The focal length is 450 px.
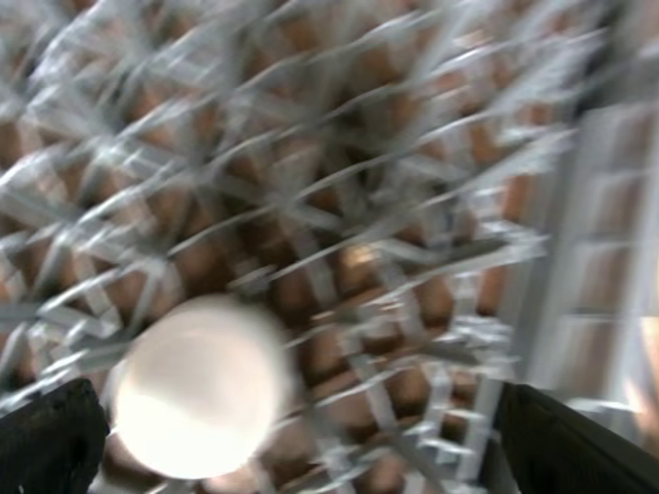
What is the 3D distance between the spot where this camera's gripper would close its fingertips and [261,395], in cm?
7.0

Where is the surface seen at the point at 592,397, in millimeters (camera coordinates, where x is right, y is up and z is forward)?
(113, -65, 199)

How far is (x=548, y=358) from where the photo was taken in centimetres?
23.2

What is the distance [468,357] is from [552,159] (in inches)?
5.91

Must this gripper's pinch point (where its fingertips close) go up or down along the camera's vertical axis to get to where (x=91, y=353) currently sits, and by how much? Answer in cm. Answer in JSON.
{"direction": "down", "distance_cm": 2.5}

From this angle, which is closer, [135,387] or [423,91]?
[135,387]

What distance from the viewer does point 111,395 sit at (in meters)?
0.235

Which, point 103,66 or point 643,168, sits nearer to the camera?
point 643,168

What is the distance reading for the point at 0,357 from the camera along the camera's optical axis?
0.761 feet

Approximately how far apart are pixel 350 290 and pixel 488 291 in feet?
0.295

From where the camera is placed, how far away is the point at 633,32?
0.265 m

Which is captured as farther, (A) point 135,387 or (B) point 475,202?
(B) point 475,202

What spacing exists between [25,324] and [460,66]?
30.1cm

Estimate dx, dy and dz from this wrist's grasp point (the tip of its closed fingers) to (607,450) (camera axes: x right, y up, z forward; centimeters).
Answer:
(4.8, 0.4, -2.7)

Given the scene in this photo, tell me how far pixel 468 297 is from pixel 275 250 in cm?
12.4

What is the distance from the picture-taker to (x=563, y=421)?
78 mm

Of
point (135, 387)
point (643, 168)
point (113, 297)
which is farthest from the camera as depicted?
point (113, 297)

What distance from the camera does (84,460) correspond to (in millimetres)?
88

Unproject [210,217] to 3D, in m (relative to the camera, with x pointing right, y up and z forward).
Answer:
(-0.071, 0.018, 0.263)

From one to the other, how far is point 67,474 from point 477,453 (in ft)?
0.775

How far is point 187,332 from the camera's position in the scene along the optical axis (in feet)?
0.518

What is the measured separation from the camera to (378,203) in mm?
277

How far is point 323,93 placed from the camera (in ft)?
0.931

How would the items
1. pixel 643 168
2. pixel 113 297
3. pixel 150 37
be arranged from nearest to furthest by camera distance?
pixel 643 168 < pixel 113 297 < pixel 150 37

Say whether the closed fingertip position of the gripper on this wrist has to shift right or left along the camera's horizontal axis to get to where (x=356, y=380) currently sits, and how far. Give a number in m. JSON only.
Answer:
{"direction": "right", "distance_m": 0.022}

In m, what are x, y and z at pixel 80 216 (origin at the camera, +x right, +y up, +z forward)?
(-0.143, 0.018, 0.246)

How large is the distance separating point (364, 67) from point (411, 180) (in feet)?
0.268
